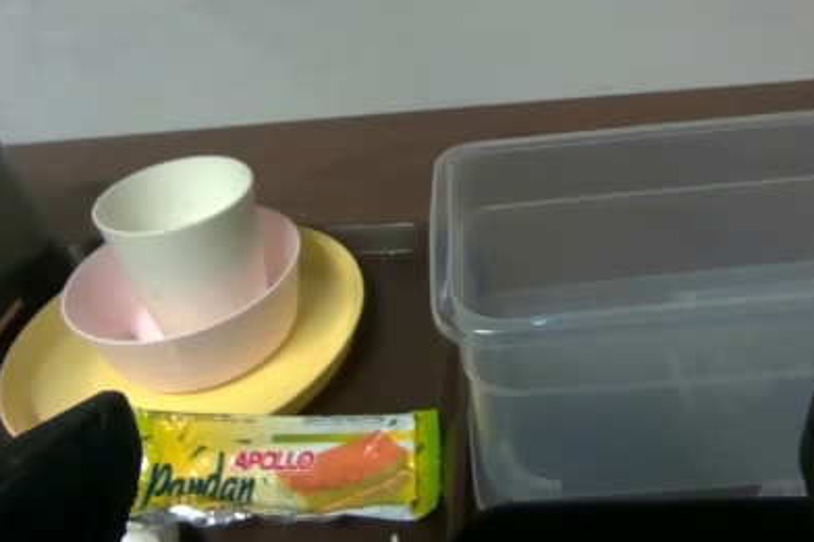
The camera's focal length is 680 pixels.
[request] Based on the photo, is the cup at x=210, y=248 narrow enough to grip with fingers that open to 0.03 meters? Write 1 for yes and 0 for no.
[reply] 0
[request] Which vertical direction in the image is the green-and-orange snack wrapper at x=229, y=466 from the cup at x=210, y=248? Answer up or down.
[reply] down
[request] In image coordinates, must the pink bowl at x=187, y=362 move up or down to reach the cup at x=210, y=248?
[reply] up
